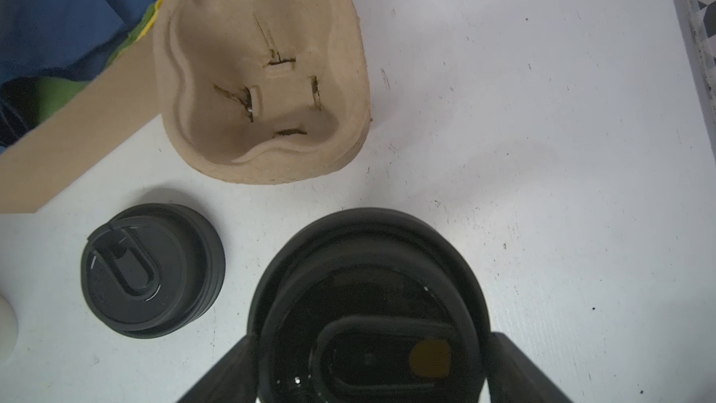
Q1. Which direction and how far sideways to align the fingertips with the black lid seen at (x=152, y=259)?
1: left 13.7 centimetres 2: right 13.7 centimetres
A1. 1

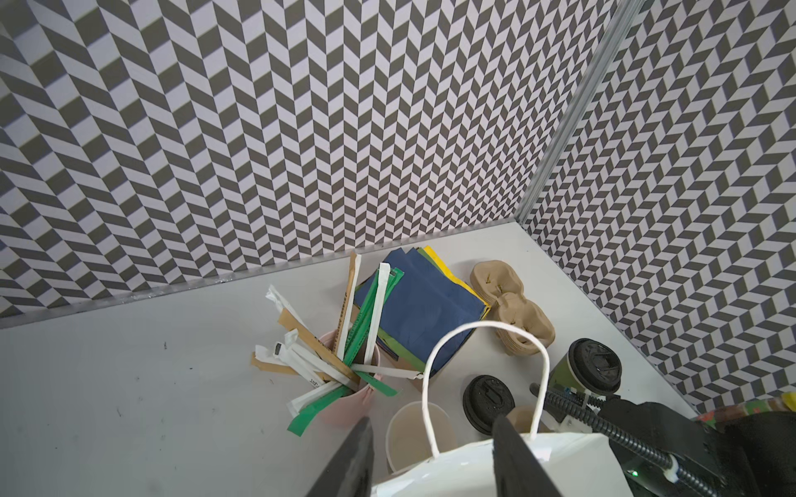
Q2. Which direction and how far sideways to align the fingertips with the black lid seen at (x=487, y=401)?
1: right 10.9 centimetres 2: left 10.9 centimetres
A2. 1

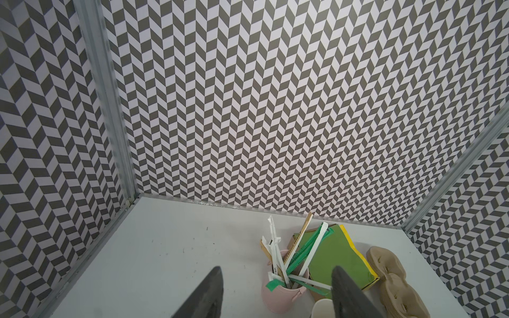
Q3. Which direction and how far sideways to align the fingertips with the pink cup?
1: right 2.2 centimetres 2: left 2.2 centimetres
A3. 1

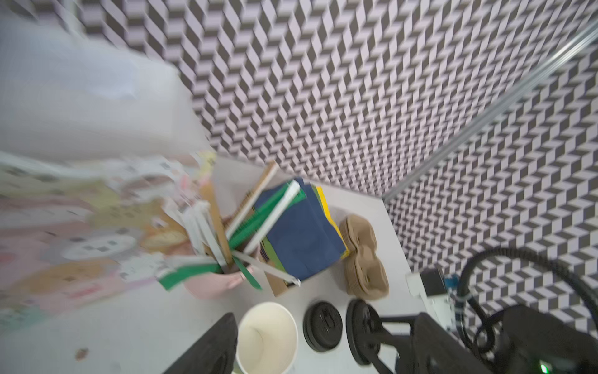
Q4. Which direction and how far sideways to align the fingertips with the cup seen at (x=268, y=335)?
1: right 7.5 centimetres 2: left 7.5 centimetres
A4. 2

